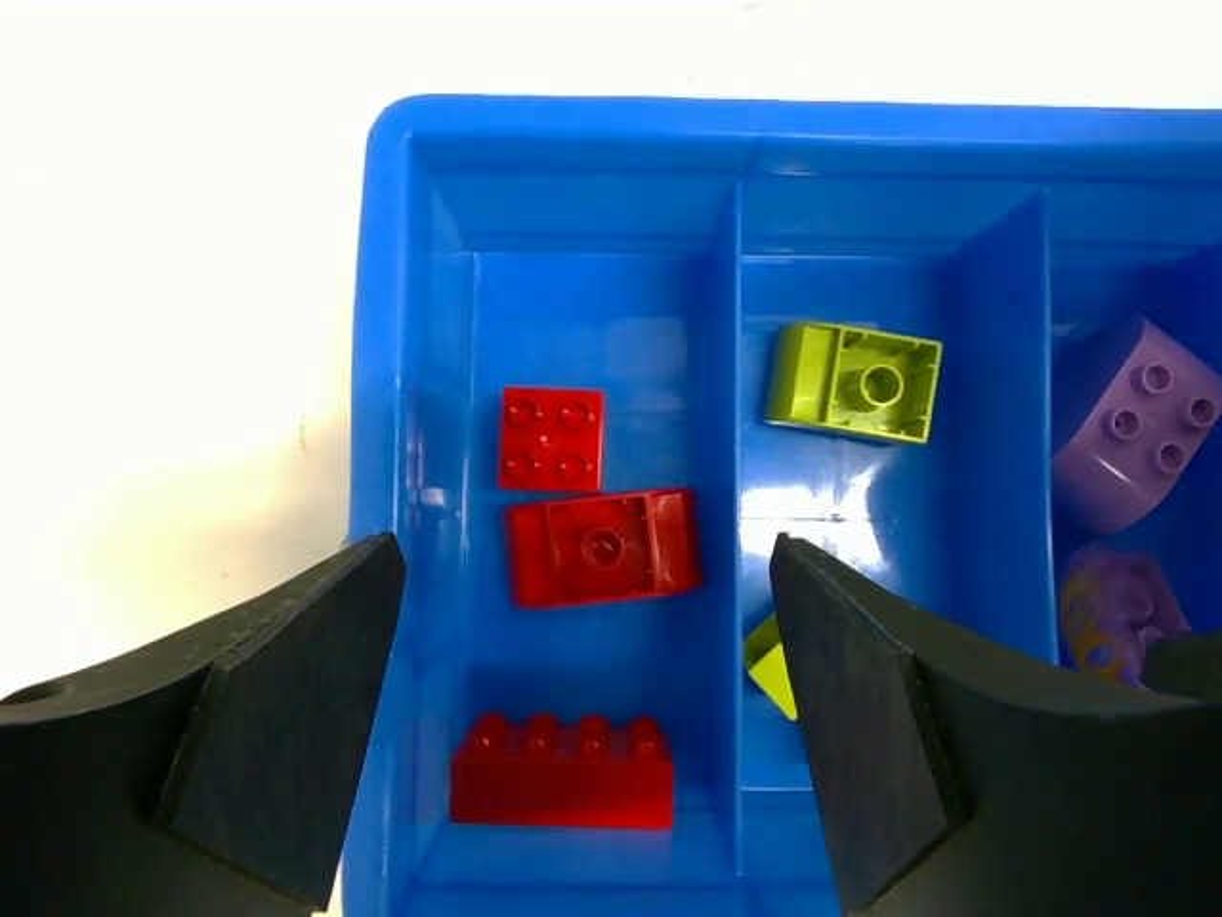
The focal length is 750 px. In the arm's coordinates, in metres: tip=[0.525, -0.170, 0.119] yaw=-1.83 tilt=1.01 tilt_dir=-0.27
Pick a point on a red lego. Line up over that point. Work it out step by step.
Red lego: pixel (548, 774)
Spot straight below the gripper: (589, 555)
Offset right in the picture ≈ -0.012 m
Offset up in the picture ≈ -0.061 m
Picture right, in the arm's axes = (cos(yaw), sin(yaw)) = (cos(-1.83), sin(-1.83)) = (-0.256, -0.967)
Picture up, in the arm's axes = (-sin(yaw), cos(yaw)) = (0.967, -0.256)
Move = offset right × picture right + offset up × picture up = -0.012 × (-0.256, -0.967) + (-0.061) × (0.967, -0.256) = (-0.056, 0.027) m
Target = tip + move = (0.525, -0.170) + (-0.056, 0.027) = (0.469, -0.143) m
Length of the move = √((-0.056)² + 0.027²) = 0.062 m
Lined up before moving (within 0.02 m)? 0.062 ≥ 0.02, so no
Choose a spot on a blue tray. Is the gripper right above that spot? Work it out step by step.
Blue tray: pixel (621, 247)
Spot straight below the gripper: (589, 555)
Offset right in the picture ≈ 0.011 m
Offset up in the picture ≈ 0.100 m
Picture right, in the arm's axes = (cos(yaw), sin(yaw)) = (cos(-1.83), sin(-1.83)) = (-0.256, -0.967)
Picture up, in the arm's axes = (-sin(yaw), cos(yaw)) = (0.967, -0.256)
Move = offset right × picture right + offset up × picture up = 0.011 × (-0.256, -0.967) + 0.100 × (0.967, -0.256) = (0.094, -0.036) m
Target = tip + move = (0.525, -0.170) + (0.094, -0.036) = (0.619, -0.206) m
Length of the move = √(0.094² + (-0.036)²) = 0.101 m
Lined up (within 0.02 m)? 0.101 ≥ 0.02, so no
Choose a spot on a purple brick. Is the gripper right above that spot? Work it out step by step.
Purple brick: pixel (1135, 400)
Spot straight below the gripper: (589, 555)
Offset right in the picture ≈ 0.156 m
Offset up in the picture ≈ 0.041 m
Picture right, in the arm's axes = (cos(yaw), sin(yaw)) = (cos(-1.83), sin(-1.83)) = (-0.256, -0.967)
Picture up, in the arm's axes = (-sin(yaw), cos(yaw)) = (0.967, -0.256)
Move = offset right × picture right + offset up × picture up = 0.156 × (-0.256, -0.967) + 0.041 × (0.967, -0.256) = (0.000, -0.161) m
Target = tip + move = (0.525, -0.170) + (0.000, -0.161) = (0.525, -0.331) m
Length of the move = √(0.000² + (-0.161)²) = 0.161 m
Lined up (within 0.02 m)? 0.161 ≥ 0.02, so no
